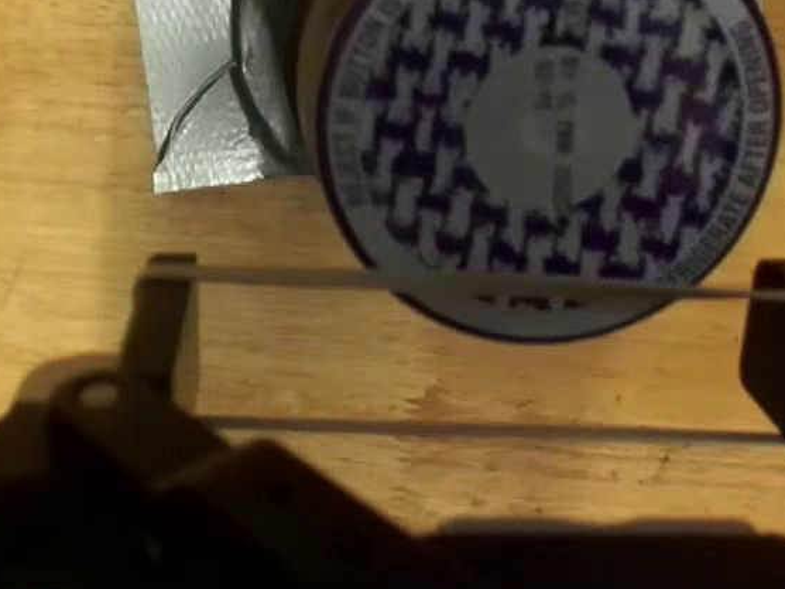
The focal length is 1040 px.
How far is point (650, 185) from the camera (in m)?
0.154
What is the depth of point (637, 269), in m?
0.157
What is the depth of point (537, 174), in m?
0.154
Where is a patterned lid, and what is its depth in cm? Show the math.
Pixel: (548, 125)
Edges: (326, 76), (777, 93)
Apparent span = sqrt((777 - 326)^2 + (93 - 76)^2) = 451 px
True span: about 6.6 cm
Depth = focal length * true span / apparent span = 1040 * 6.6 / 451 = 15.2 cm
